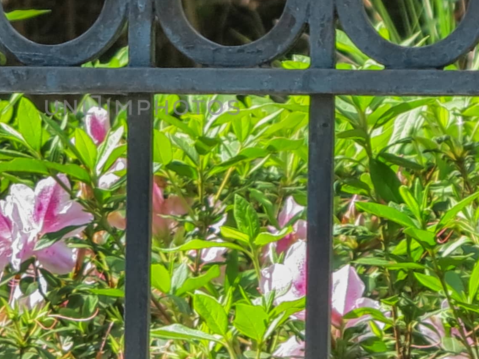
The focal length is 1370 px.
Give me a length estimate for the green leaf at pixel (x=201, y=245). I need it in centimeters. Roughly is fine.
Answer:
It's 6 centimeters long.
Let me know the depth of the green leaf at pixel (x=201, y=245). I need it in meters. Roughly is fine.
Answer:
0.92 meters.
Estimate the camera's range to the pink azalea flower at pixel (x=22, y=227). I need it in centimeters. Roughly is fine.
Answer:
101 centimeters.
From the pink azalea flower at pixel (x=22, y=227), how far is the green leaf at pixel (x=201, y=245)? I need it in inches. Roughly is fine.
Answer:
They're about 6 inches apart.
